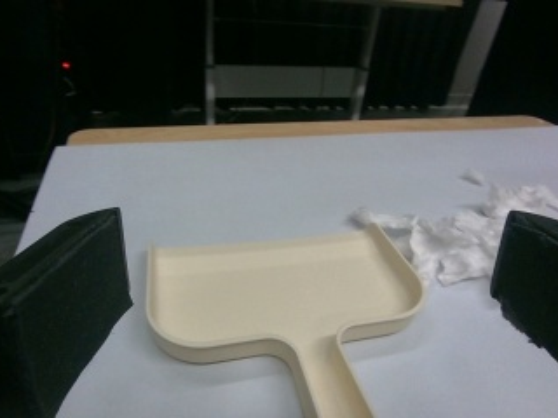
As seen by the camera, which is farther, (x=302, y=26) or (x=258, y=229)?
(x=302, y=26)

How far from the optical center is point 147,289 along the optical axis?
0.225 meters

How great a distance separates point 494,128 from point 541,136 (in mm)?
66

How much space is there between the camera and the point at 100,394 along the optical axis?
0.185 meters

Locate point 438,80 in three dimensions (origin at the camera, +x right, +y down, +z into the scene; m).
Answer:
(0.985, -0.793, 2.346)

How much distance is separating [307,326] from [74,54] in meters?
1.869

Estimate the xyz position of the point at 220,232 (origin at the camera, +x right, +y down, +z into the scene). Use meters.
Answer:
(-0.047, 0.019, 0.302)

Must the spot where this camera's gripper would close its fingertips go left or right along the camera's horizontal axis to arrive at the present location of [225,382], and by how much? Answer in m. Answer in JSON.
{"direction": "left", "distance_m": 0.036}

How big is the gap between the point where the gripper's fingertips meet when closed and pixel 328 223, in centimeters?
21.5

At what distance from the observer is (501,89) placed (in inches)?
55.22

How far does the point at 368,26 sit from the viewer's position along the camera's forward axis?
1.669 metres

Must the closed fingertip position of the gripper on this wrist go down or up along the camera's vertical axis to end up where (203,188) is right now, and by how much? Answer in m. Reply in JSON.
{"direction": "up", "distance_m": 0.026}

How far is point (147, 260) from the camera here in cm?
26.8

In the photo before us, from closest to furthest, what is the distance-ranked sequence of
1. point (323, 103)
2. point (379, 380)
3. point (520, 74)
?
1. point (379, 380)
2. point (520, 74)
3. point (323, 103)

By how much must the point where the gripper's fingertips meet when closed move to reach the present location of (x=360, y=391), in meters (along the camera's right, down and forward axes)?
(0.031, 0.080, 0.068)

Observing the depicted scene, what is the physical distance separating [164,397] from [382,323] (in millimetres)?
126

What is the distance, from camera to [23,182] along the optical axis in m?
1.269

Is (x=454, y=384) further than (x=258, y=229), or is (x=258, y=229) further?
(x=258, y=229)

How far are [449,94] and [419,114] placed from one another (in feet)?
0.782

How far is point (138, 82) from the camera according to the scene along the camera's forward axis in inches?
64.35

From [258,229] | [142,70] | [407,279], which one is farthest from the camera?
[142,70]

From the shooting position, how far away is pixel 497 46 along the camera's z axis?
139.3cm

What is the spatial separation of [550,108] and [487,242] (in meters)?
1.194

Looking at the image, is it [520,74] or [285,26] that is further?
[285,26]

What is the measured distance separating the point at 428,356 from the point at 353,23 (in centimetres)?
176.3

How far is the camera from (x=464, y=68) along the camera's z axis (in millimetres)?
2380

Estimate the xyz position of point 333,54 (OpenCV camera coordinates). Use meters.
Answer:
(0.254, -0.717, 1.758)
